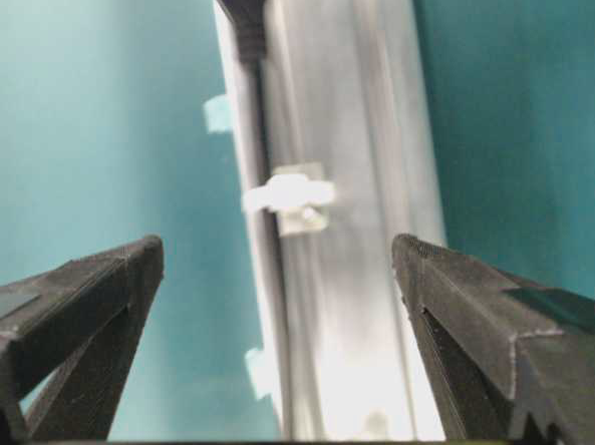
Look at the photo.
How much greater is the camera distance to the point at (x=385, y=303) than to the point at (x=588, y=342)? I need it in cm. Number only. 12.6
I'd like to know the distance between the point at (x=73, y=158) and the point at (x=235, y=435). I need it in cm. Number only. 11.6
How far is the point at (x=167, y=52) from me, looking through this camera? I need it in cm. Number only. 23.1
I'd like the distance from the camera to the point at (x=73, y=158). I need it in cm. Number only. 23.3
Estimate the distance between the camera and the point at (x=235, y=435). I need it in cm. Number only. 23.4
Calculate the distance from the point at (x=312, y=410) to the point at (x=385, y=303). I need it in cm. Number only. 4.3
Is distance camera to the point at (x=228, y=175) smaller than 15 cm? No
